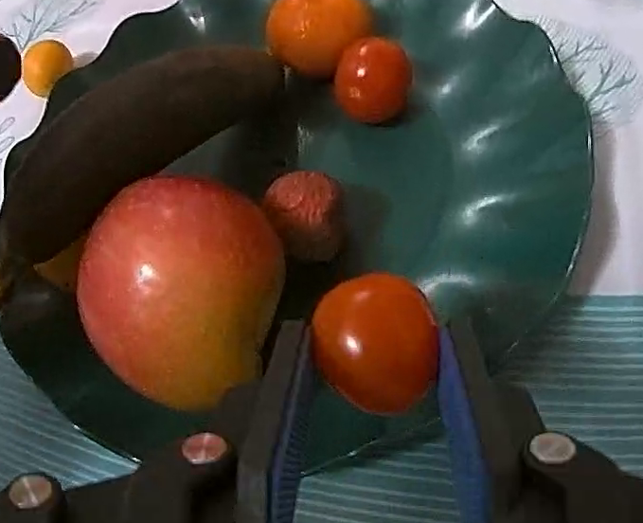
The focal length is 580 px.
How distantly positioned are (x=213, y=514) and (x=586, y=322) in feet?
0.477

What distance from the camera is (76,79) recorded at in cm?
25.8

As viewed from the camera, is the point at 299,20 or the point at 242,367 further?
the point at 299,20

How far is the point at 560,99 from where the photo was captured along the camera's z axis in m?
0.194

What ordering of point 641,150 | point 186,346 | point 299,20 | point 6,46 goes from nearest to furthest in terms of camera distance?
point 186,346 → point 6,46 → point 641,150 → point 299,20

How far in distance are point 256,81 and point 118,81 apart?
5.5cm

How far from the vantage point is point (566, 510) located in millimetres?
66

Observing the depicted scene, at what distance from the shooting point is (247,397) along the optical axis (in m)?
0.102

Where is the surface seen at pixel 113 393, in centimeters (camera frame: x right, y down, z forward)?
(-6.9, 4.5, 18.0)

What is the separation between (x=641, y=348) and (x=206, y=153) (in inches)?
7.27

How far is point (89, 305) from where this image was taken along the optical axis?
153 mm

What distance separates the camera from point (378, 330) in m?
0.114

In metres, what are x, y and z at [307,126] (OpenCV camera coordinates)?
(-0.006, -0.056, 0.235)

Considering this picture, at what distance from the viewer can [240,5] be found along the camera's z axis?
270mm

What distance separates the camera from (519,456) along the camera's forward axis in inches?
3.17

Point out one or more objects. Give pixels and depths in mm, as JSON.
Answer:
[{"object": "tomato", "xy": [377, 340], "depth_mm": 114}, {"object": "lychee", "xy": [303, 208], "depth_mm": 179}, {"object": "banana", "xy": [146, 141], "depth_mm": 166}, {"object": "apple", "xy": [177, 289], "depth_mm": 140}]

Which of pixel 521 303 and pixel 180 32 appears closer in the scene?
pixel 521 303

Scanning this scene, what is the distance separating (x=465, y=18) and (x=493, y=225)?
102 millimetres
